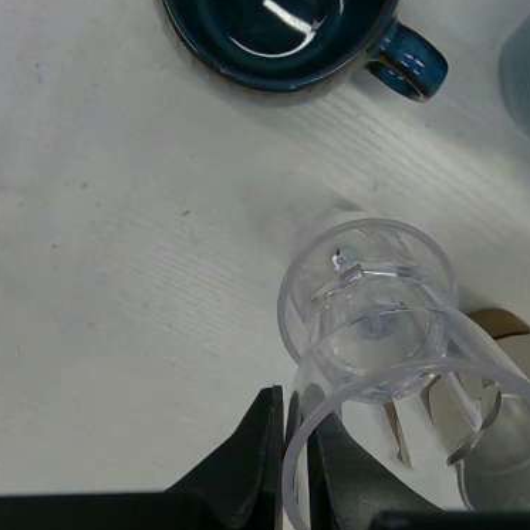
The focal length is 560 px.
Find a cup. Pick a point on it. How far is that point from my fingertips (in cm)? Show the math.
Where the fingertips would meet: pixel (294, 387), depth ≈ 14.9 cm
Cup: pixel (280, 33), depth ≈ 21.5 cm
Ahead = object depth − fingertip depth = 21.5 − 14.9 = 6.6 cm
Right of the fingertips ≈ -0.6 cm
Down from the fingertips ≈ -12.9 cm
Straight-line distance = √(ahead² + right² + down²) = √(6.6² + (-0.6)² + (-12.9)²) = 14.5 cm
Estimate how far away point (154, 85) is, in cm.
22.4
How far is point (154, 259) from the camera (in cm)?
25.0
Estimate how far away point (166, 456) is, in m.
0.291
